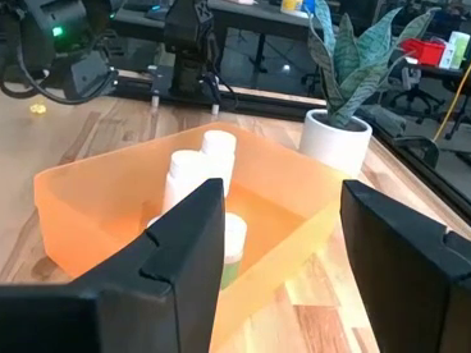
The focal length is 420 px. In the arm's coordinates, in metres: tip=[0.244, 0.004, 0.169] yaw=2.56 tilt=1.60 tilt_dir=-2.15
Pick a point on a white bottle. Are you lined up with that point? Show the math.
White bottle: at (220, 168)
Where the gripper would land if lowered vertically: below the image
Error right in the image ~ -0.016 m
Error up in the image ~ 0.265 m
Image right, in the arm's axes = (cos(yaw), sin(yaw)) = (cos(2.56), sin(2.56)) = (-0.836, 0.549)
Image up, in the arm's axes = (-sin(yaw), cos(yaw)) = (-0.549, -0.836)
Move = error right * image right + error up * image up = -0.016 * (-0.836, 0.549) + 0.265 * (-0.549, -0.836) = (-0.132, -0.230) m
Target = tip + move = (0.244, 0.004) + (-0.132, -0.230) = (0.112, -0.226) m
Distance to move = sqrt((-0.132)**2 + (-0.230)**2) = 0.265 m
Lined up (within 0.02 m)? 0.265 >= 0.02, so no
